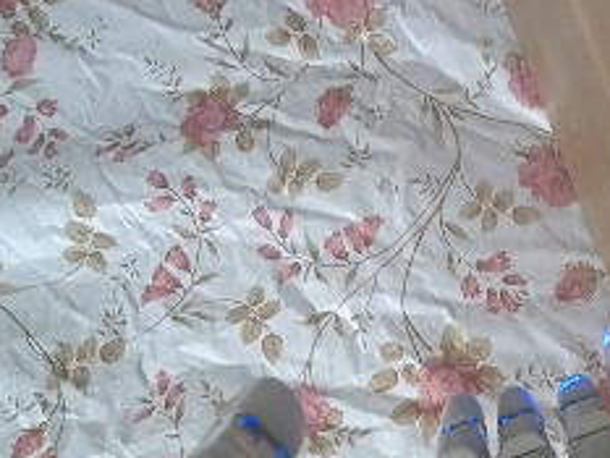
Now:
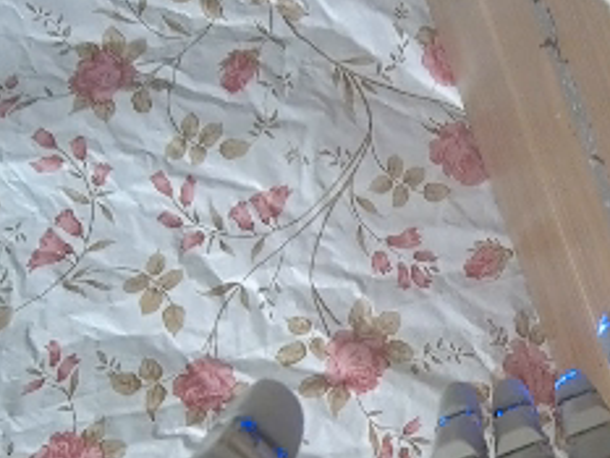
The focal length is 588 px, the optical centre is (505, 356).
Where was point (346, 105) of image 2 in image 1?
[435, 134]
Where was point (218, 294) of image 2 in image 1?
[314, 323]
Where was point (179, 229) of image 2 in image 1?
[277, 260]
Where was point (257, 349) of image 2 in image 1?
[351, 376]
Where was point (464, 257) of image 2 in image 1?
[554, 280]
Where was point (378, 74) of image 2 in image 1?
[465, 102]
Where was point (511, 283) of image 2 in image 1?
[603, 305]
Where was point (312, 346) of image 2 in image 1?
[404, 373]
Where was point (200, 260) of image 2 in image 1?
[297, 290]
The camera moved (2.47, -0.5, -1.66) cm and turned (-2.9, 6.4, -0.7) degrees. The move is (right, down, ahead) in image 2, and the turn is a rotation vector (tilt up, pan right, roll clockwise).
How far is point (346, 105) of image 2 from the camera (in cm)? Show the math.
In image 1: (435, 134)
Lens distortion: small, but non-square pixels can throw off triangulation
Estimated depth ≈ 53.7 cm
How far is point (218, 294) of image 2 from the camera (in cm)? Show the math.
In image 1: (314, 323)
Lens distortion: small
Corrected for the turn = (314, 323) rotated by (2.9, -6.4, 0.7) degrees = (238, 288)
Parallax in x = 238 - 218 = 20 px
Pixels from centre = 238 - 505 = -267 px
Depth = (focal length * move right - pixels from centre * move ahead) / parallax = (588 * 2.47 - (-267) * (-1.66)) / 20 = (1452.36 - 443.22) / 20 = 1009.14 / 20 = 50.5 cm
